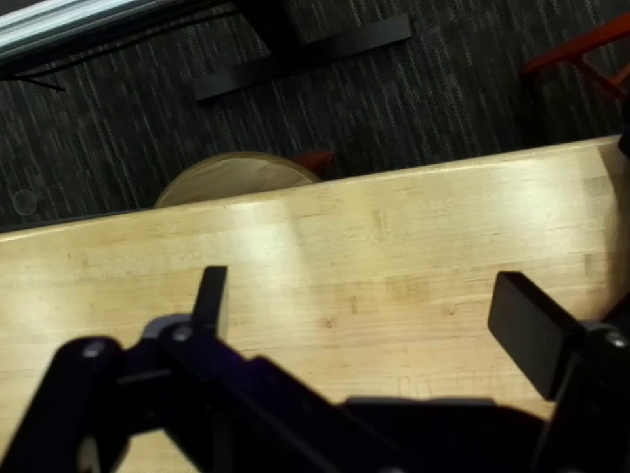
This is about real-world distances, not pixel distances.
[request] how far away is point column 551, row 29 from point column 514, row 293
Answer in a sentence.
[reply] That's roughly 1.247 m.
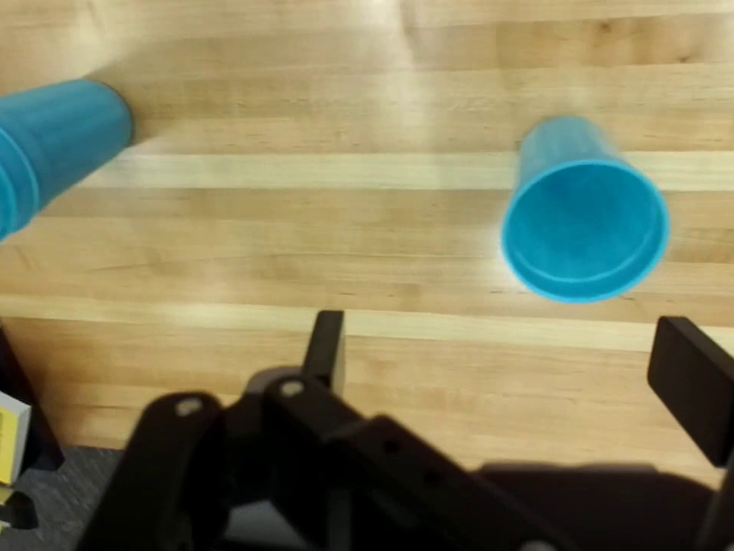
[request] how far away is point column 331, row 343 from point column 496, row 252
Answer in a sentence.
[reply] That's roughly 0.289 m.
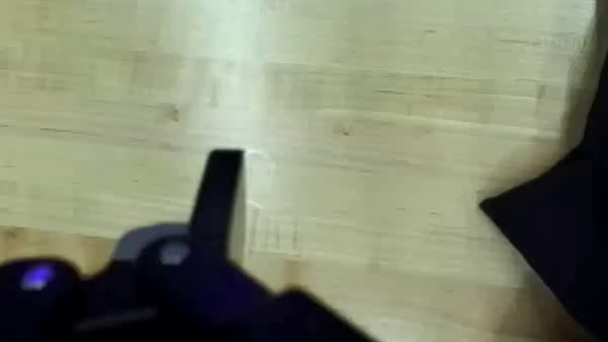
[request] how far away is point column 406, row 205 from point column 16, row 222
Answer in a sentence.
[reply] That's roughly 0.221 m.
